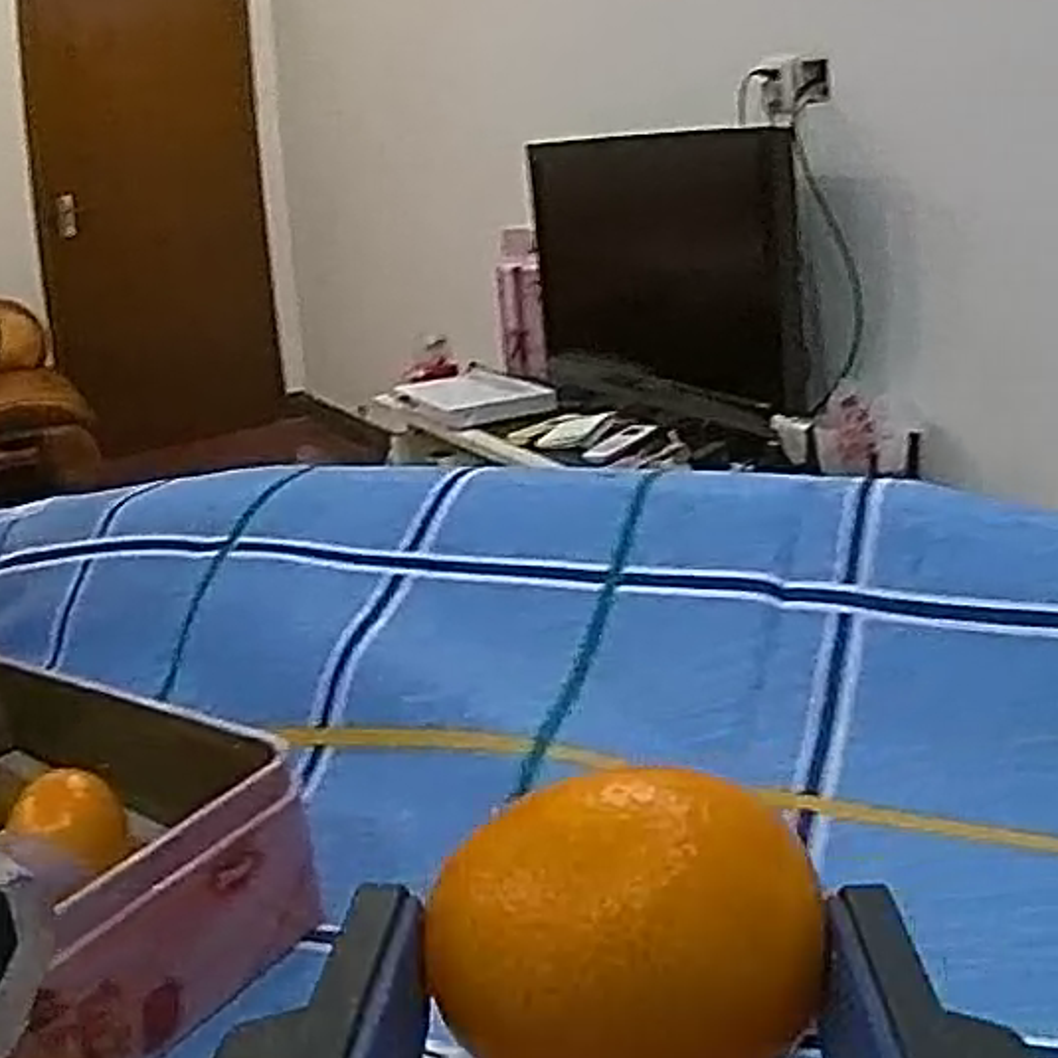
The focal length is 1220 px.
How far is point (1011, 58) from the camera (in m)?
1.431
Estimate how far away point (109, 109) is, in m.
3.845
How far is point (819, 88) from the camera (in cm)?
176.3
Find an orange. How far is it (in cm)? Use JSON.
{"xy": [625, 934], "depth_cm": 10.5}
